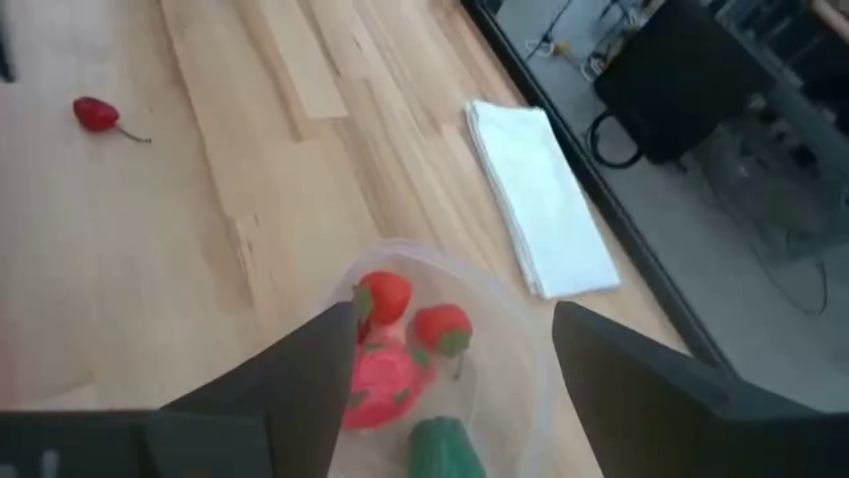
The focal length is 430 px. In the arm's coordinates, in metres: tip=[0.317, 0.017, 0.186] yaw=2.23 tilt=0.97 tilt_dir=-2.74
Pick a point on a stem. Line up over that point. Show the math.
Stem: at (134, 137)
Where the gripper would land: (327, 432)
Gap right in the picture ≈ -0.168 m
Gap up in the picture ≈ 0.192 m
Picture right, in the arm's axes = (cos(yaw), sin(yaw)) = (cos(2.23), sin(2.23)) = (-0.612, 0.790)
Picture up, in the arm's axes = (-sin(yaw), cos(yaw)) = (-0.790, -0.612)
Move = gap right × picture right + gap up × picture up = -0.168 × (-0.612, 0.790) + 0.192 × (-0.790, -0.612) = (-0.049, -0.250) m
Goal = tip + move = (0.317, 0.017) + (-0.049, -0.250) = (0.268, -0.233) m
Distance to move = √((-0.049)² + (-0.250)²) = 0.255 m
Lined up already (within 0.02 m)? 0.255 ≥ 0.02, so no
